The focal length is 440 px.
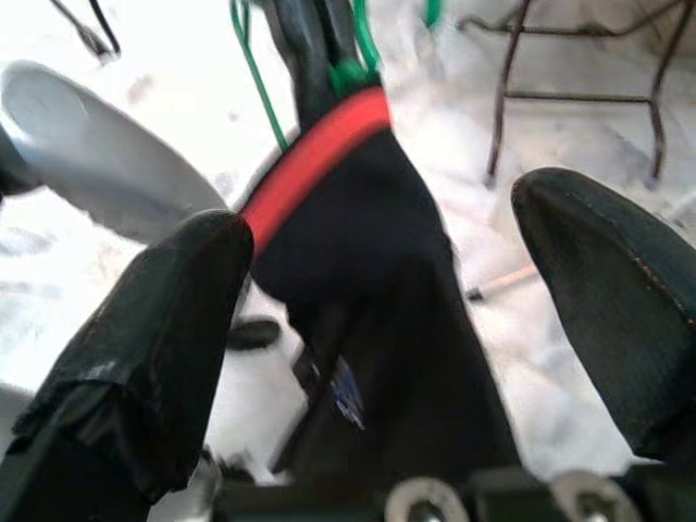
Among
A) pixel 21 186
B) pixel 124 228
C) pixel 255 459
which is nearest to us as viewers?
pixel 21 186

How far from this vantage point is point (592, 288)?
0.247ft

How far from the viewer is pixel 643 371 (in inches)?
2.56

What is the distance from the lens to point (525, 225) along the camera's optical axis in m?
0.098

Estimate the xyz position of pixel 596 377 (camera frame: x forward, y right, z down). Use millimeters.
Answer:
(78, 44, 22)

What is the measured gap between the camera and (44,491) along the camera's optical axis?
0.054 metres

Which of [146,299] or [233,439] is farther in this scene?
[233,439]

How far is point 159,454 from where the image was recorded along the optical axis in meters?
0.065

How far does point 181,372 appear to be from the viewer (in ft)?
0.214

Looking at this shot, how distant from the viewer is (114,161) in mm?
311

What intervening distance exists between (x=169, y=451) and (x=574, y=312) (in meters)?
0.072

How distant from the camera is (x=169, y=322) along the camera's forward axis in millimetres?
62

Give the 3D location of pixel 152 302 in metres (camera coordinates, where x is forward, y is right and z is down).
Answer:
(0.062, -0.028, 0.007)

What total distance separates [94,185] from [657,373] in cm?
33.9

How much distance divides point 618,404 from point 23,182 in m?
0.351

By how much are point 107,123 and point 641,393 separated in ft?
1.126

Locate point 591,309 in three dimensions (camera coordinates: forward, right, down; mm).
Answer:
(76, 42, 9)

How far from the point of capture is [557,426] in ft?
2.801

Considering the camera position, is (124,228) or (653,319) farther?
(124,228)

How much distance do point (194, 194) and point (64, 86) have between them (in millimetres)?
114

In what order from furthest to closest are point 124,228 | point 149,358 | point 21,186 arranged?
point 124,228, point 21,186, point 149,358

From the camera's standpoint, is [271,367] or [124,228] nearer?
[124,228]

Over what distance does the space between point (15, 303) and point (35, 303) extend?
4.0 cm
